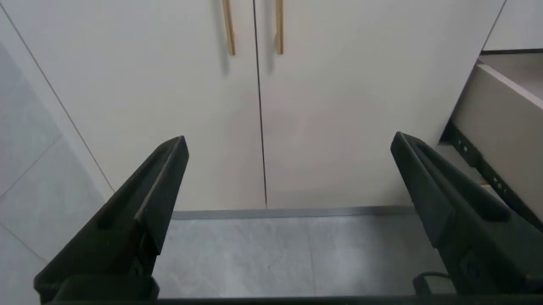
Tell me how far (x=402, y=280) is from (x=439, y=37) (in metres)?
0.58

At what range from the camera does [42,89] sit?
0.50 m

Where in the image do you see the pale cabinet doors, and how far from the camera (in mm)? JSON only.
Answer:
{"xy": [254, 101], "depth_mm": 532}

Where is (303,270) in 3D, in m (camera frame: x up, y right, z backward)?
(-0.309, 0.090, -0.736)

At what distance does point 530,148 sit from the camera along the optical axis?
42.9 cm

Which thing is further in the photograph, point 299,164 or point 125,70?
point 299,164

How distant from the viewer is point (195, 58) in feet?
1.55

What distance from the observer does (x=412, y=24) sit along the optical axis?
0.45 m

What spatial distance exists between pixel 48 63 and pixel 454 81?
0.73 m

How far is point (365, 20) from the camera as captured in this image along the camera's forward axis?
443 millimetres

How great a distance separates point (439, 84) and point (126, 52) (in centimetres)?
57.1

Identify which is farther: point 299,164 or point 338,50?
point 299,164

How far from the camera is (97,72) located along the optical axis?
0.48 m

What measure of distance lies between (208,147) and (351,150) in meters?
0.32

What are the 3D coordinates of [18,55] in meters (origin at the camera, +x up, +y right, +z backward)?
(0.167, -0.420, -0.459)

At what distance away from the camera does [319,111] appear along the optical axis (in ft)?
1.82

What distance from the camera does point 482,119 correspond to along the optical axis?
0.51m

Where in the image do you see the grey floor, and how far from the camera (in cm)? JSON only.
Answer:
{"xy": [271, 246], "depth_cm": 78.6}
